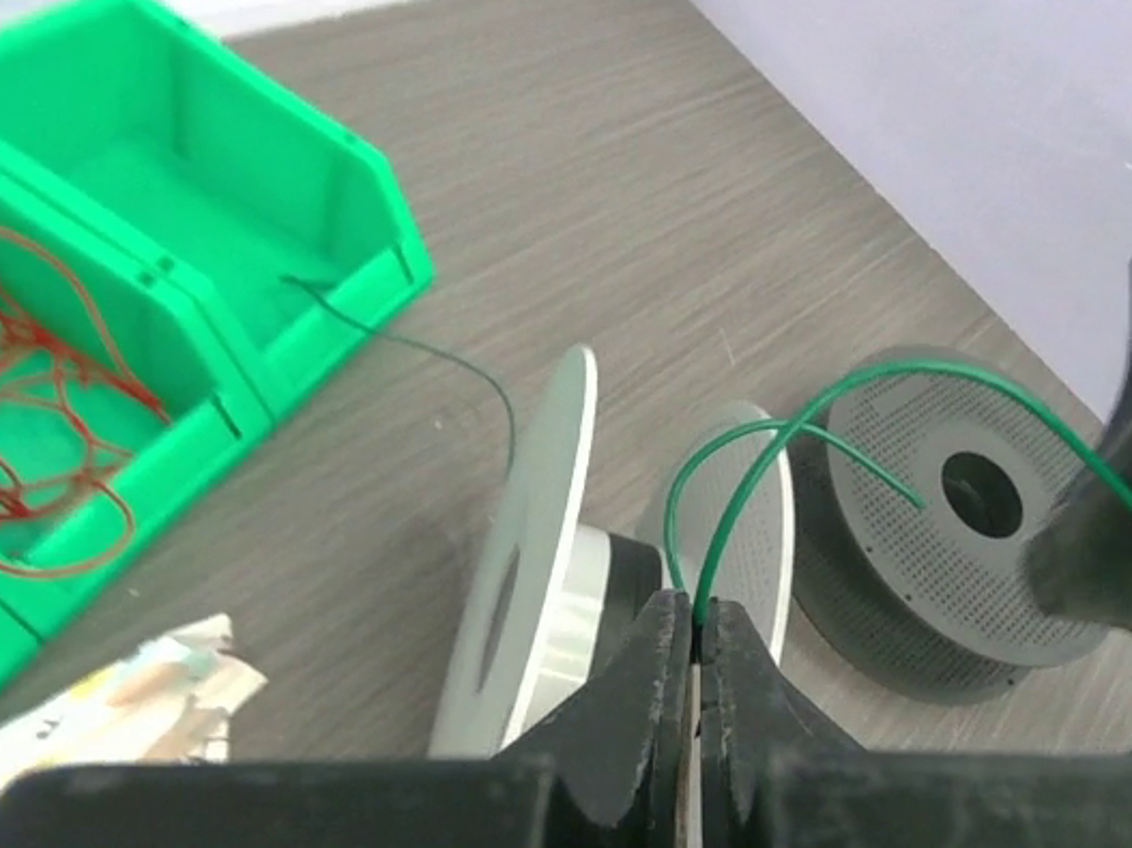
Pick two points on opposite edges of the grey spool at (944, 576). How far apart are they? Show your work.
True span ~ 18.4 cm
Edge pixels: (913, 377), (964, 703)
Apparent span = sqrt((964 - 913)**2 + (703 - 377)**2) = 330 px
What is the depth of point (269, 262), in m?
0.467
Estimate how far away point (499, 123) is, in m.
0.585
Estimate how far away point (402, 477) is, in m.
0.444
